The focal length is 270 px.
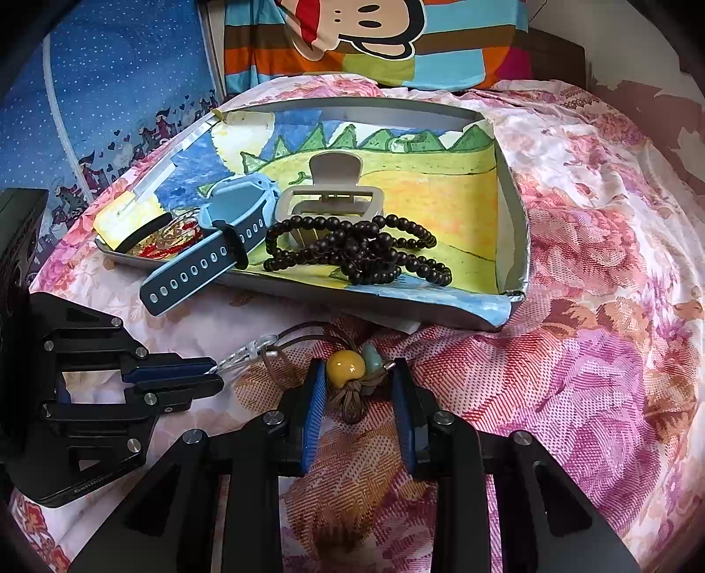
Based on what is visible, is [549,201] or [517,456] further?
[549,201]

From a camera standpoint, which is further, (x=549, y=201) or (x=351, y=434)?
(x=549, y=201)

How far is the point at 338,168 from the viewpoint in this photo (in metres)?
0.148

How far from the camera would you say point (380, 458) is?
83 millimetres

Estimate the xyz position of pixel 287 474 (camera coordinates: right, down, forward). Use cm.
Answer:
(-1.9, 5.2, 6.5)

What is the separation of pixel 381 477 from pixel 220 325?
12.9 cm

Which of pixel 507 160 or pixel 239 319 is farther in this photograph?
pixel 507 160

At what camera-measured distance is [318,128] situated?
258mm

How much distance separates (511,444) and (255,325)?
5.65 inches

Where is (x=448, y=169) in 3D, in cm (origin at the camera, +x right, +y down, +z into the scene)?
(7.7, -10.4, 19.5)

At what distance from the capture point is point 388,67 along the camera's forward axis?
79.1cm

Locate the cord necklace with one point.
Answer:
(347, 366)

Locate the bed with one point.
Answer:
(617, 352)

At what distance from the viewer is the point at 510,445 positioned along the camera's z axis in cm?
6.4

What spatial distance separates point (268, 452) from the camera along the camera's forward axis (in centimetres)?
6.4

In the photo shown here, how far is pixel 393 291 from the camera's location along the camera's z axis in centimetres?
10.2

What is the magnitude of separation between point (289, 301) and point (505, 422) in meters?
0.130

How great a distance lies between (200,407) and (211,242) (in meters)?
0.092

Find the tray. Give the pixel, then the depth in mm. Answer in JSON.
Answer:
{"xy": [513, 229], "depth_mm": 135}

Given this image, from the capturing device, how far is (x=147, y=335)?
150 millimetres
